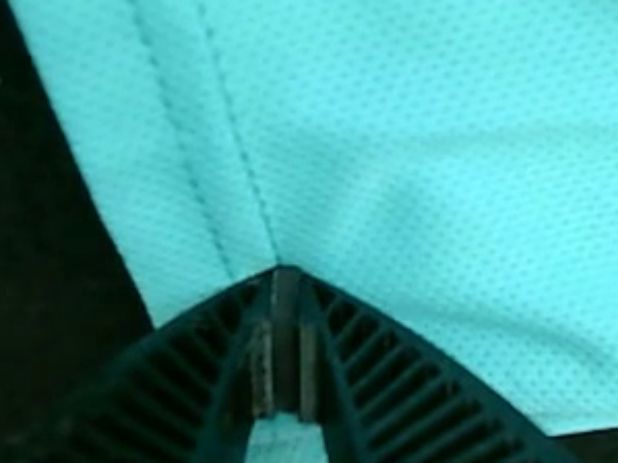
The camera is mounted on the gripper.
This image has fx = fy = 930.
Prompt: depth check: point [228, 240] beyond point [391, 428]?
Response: yes

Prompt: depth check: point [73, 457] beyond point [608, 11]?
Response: no

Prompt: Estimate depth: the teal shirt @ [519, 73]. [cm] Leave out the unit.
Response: 11.6

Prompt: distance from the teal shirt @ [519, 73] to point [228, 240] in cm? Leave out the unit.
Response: 4.3

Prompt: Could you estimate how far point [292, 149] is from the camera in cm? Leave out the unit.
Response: 11.8

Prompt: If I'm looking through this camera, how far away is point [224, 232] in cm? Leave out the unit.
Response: 12.2

